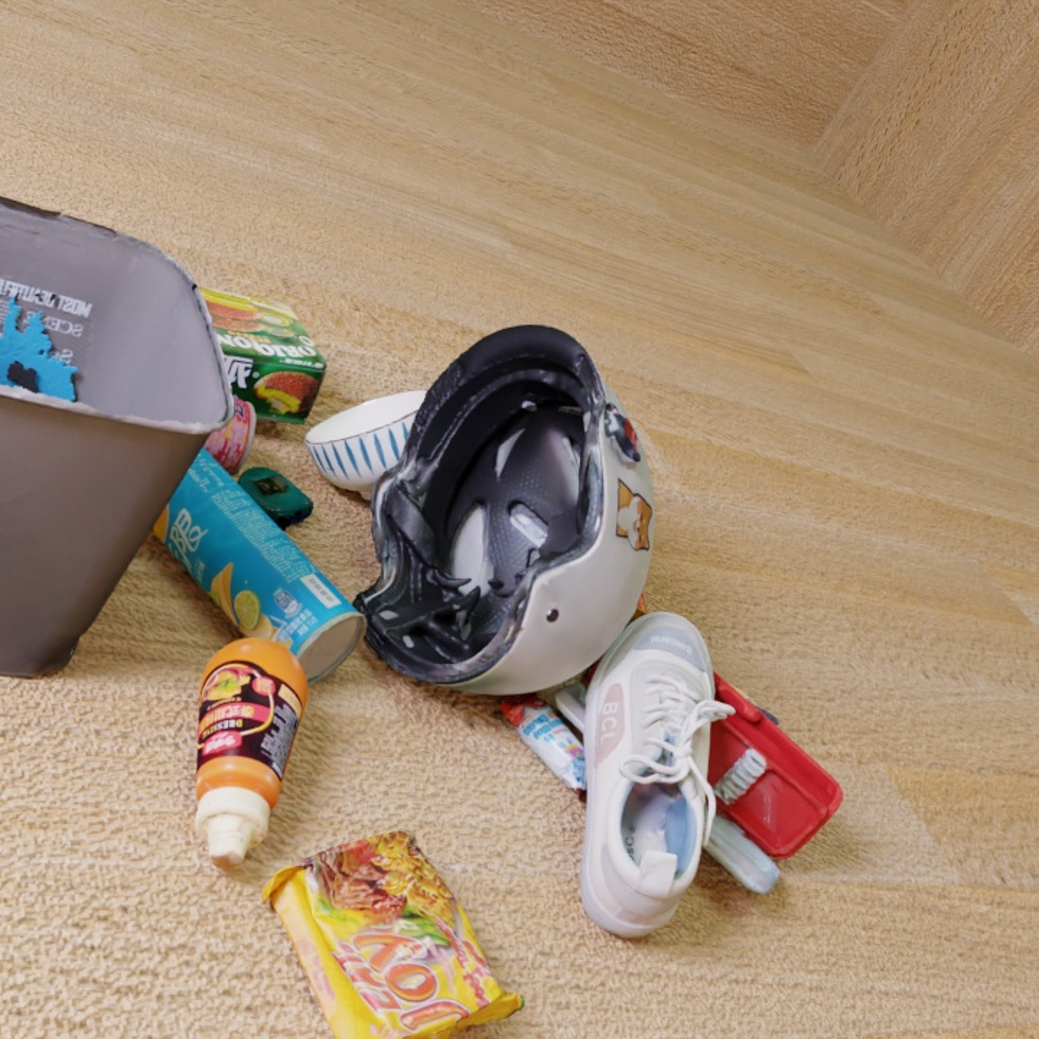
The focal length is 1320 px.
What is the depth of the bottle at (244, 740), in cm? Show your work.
Edge pixels: (274, 641), (218, 866)
Real size across the view ≈ 13.6 cm
Size in the image = √((274 - 218)² + (866 - 641)²) = 232 px
Depth = focal length × real size / size in the image = 1320 × 13.6 / 232 = 77.4 cm
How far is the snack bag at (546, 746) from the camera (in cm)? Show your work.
Edge pixels: (499, 701), (584, 790)
Real size across the view ≈ 8.9 cm
Size in the image = √((584 - 499)² + (790 - 701)²) = 123 px
Depth = focal length × real size / size in the image = 1320 × 8.9 / 123 = 95.5 cm
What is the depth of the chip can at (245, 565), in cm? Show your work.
Edge pixels: (176, 488), (339, 664)
Real size across the view ≈ 16.5 cm
Size in the image = √((339 - 176)² + (664 - 488)²) = 240 px
Depth = focal length × real size / size in the image = 1320 × 16.5 / 240 = 90.8 cm
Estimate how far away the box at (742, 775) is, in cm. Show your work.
Edge pixels: (563, 688), (775, 882)
Real size across the view ≈ 20.9 cm
Size in the image = √((775 - 563)² + (882 - 688)²) = 287 px
Depth = focal length × real size / size in the image = 1320 × 20.9 / 287 = 96.1 cm
